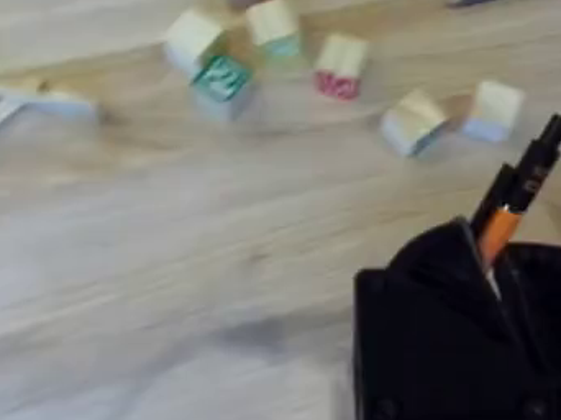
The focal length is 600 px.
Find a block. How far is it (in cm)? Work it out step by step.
Location: (345, 50)
Edges: (318, 61), (361, 71)
Span in the image = √((361 - 318)² + (71 - 61)²) = 44 px
Real span ≈ 3.1 cm
Distance = focal length × real span / span in the image = 600 × 3.1 / 44 = 42.3 cm
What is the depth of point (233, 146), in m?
0.43
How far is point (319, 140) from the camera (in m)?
0.43
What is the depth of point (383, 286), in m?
0.16
